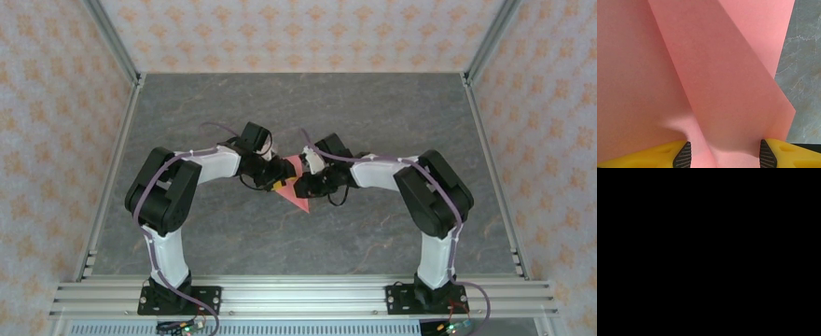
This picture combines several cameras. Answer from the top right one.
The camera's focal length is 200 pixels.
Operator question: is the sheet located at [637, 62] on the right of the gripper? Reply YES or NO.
NO
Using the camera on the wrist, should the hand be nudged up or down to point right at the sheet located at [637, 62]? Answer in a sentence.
Shift up.
